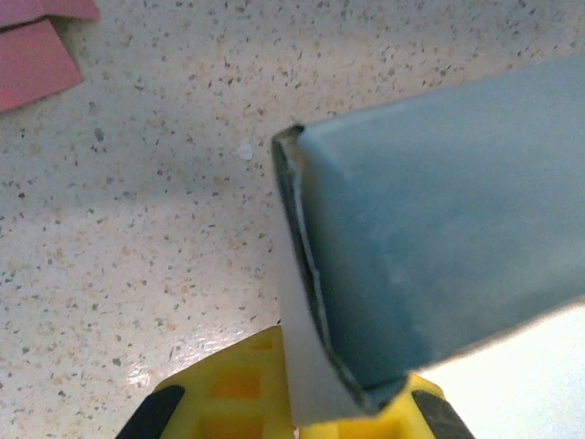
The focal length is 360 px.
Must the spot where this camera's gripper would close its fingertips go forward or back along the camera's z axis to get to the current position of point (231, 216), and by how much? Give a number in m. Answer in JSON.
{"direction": "forward", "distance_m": 0.077}

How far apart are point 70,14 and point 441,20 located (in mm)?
169

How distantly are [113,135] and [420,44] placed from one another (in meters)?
0.154

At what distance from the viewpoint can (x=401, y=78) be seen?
0.586 feet

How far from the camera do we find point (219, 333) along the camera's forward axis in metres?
0.176

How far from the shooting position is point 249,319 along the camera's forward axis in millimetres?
179

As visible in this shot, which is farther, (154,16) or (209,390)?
(154,16)

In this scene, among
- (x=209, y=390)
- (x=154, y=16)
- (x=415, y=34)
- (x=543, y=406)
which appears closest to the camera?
(x=209, y=390)

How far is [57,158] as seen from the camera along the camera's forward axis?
0.151m

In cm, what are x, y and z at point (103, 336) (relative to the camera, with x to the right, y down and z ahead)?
(-8.8, 5.5, 16.5)

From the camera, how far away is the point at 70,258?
15.7 cm

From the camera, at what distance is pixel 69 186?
15.4cm

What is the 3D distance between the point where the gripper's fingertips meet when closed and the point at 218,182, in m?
0.097

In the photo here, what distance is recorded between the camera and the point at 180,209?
165 millimetres

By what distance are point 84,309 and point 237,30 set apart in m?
0.145

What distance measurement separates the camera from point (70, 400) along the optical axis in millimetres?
165

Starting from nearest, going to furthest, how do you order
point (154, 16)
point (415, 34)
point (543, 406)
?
1. point (154, 16)
2. point (415, 34)
3. point (543, 406)

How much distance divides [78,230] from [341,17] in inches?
6.15

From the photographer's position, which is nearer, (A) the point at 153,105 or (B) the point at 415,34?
(A) the point at 153,105

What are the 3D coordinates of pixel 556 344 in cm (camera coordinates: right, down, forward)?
(16.7, 7.9, 22.3)

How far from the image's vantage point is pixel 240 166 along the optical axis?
6.61 inches

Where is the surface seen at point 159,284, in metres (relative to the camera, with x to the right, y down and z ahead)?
(-0.063, 0.031, 0.167)

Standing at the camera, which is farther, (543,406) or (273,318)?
(543,406)

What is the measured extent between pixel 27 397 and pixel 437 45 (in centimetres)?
26.0

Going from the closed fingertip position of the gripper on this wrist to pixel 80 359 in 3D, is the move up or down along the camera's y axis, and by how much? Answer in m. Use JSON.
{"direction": "down", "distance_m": 0.031}

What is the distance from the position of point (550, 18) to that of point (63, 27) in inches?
9.49

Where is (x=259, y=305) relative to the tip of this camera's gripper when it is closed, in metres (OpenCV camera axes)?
(-0.018, 0.009, 0.085)
